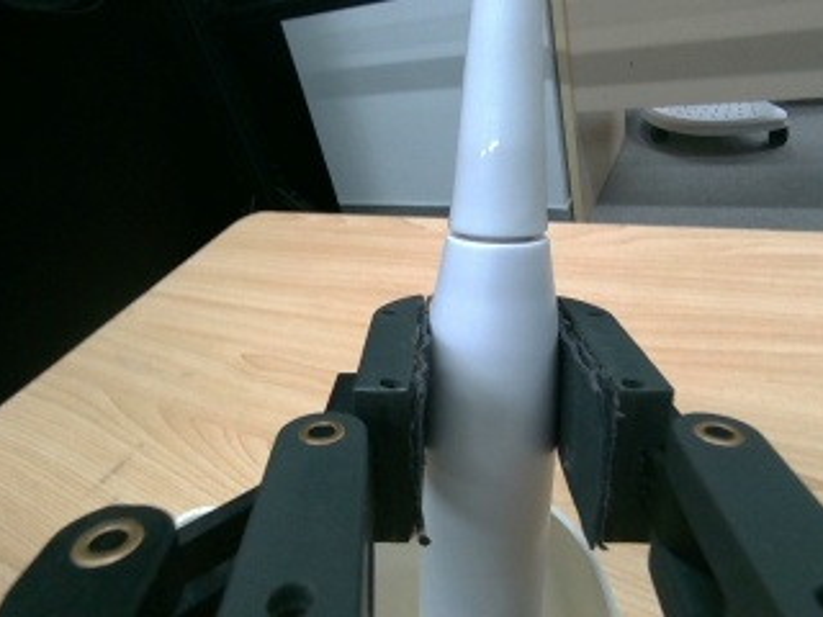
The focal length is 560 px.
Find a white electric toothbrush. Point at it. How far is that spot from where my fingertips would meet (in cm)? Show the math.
Where the fingertips would meet: pixel (485, 340), depth ~ 11.2 cm
White electric toothbrush: pixel (492, 302), depth ~ 8.8 cm
Ahead = object depth - fingertip depth = 8.8 - 11.2 = -2.4 cm
Right of the fingertips ~ -0.1 cm
Down from the fingertips ~ -0.7 cm
Total distance = sqrt(ahead**2 + right**2 + down**2) = sqrt((-2.4)**2 + (-0.1)**2 + (-0.7)**2) = 2.5 cm
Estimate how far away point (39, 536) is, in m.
0.29
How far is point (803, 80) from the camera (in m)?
1.07
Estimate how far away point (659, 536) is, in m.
0.07
